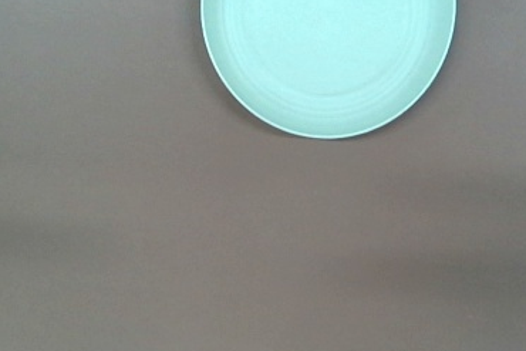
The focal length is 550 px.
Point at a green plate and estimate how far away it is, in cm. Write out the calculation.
Location: (327, 4)
Edge pixels: (201, 4), (455, 4)
Size in the image = 455 - 201 = 254 px
Physical size ≈ 22.6 cm
Distance = focal length * physical size / size in the image = 550 * 22.6 / 254 = 48.9 cm
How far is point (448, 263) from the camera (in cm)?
57.0
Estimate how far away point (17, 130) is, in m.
0.54
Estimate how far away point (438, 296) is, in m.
0.58
